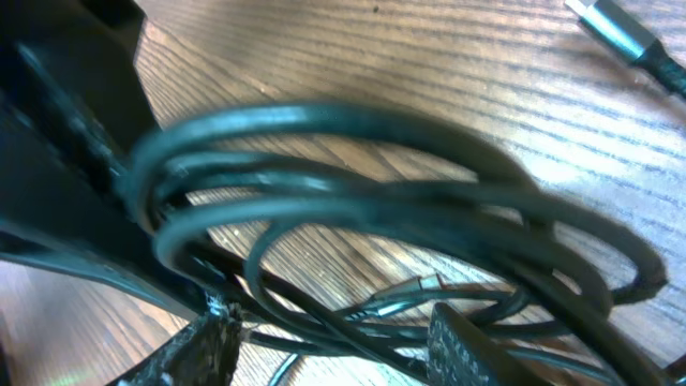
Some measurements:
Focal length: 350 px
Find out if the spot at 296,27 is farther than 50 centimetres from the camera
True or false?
false

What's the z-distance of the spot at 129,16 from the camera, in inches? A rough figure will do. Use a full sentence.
The range from the camera to the spot at 129,16 is 4 inches.

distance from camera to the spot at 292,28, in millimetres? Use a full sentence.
The depth of the spot at 292,28 is 208 millimetres.

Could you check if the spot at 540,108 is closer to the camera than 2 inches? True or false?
false

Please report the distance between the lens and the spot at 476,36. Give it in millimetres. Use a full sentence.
In camera coordinates, the spot at 476,36 has a depth of 149 millimetres.

